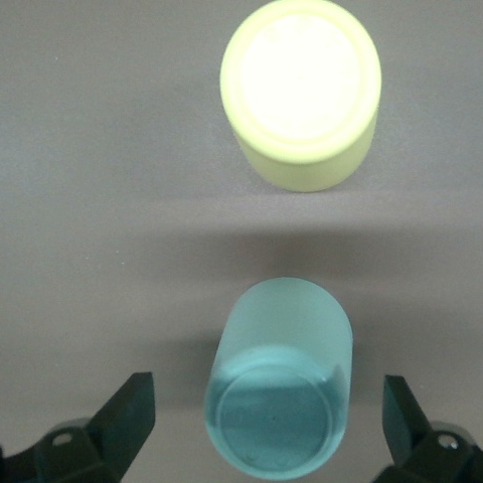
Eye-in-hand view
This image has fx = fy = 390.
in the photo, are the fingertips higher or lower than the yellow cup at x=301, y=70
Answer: The fingertips are lower in the photo.
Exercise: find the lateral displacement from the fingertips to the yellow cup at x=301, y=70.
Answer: Roughly 0.5 inches to the right.
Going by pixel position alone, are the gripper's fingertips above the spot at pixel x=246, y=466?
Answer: Yes.
